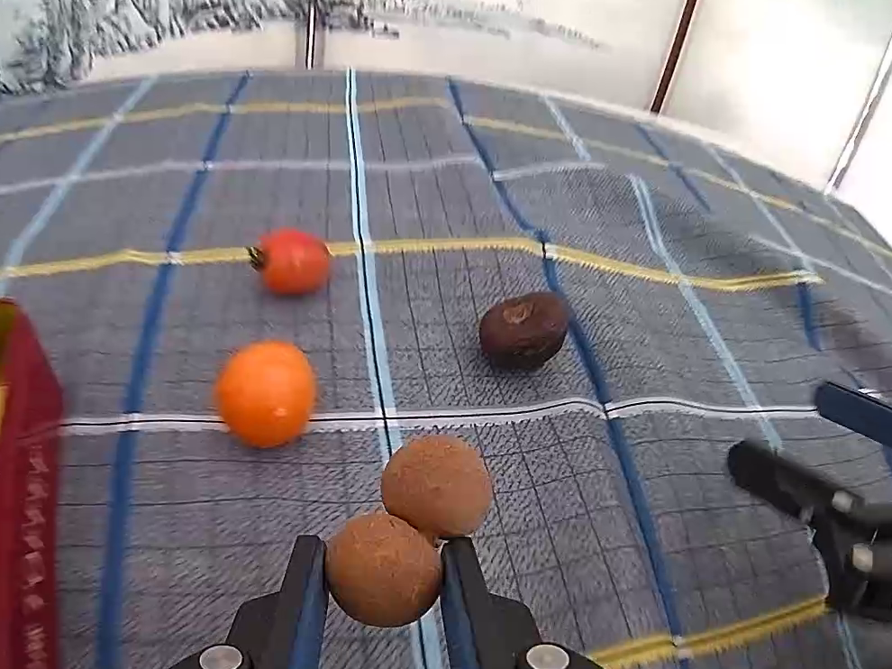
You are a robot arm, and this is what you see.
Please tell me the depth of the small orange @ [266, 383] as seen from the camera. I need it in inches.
7.5in
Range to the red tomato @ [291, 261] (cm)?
24.5cm
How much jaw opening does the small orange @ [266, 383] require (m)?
0.035m
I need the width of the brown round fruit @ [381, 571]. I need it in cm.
2.4cm
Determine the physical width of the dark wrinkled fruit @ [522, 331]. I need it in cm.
4.0cm
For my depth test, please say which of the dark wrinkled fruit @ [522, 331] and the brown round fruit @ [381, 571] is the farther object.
The dark wrinkled fruit
